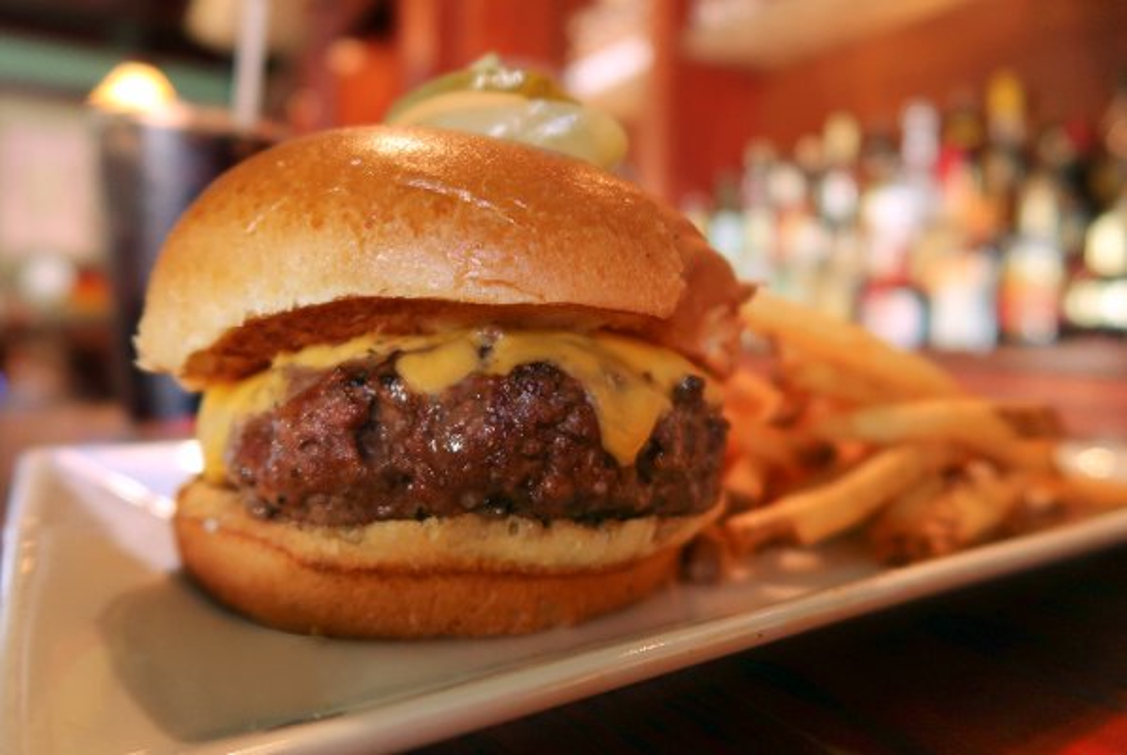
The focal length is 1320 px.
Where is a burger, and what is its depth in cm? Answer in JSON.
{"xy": [437, 382], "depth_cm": 25.2}
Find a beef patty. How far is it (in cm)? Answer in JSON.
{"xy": [467, 450], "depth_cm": 25.0}
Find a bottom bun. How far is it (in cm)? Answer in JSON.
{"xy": [423, 570], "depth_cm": 25.3}
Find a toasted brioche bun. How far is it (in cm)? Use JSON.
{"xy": [425, 251], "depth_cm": 24.0}
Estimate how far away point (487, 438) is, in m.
0.251
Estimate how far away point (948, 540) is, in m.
0.297
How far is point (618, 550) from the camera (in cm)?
26.3
